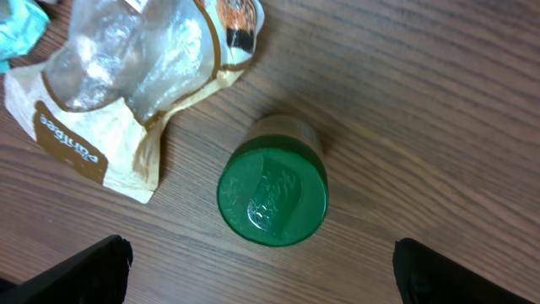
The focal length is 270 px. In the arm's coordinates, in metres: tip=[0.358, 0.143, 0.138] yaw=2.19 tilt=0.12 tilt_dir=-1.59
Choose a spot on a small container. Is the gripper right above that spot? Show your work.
Small container: pixel (272, 187)
Spot straight below the gripper: (278, 175)
Gap right in the image ≈ -0.003 m
Gap up in the image ≈ -0.008 m
Image right, in the arm's axes = (cos(yaw), sin(yaw)) = (cos(2.19), sin(2.19)) = (-0.580, 0.814)
Image up, in the arm's axes = (-sin(yaw), cos(yaw)) = (-0.814, -0.580)
Move = gap right · image right + gap up · image up = -0.003 · (-0.580, 0.814) + (-0.008) · (-0.814, -0.580) = (0.008, 0.002) m
New position = tip + move = (0.358, 0.143) + (0.008, 0.002) = (0.366, 0.145) m
Distance to move = √(0.008² + 0.002²) = 0.008 m
Lined up (within 0.02 m)? 0.008 < 0.02, so yes
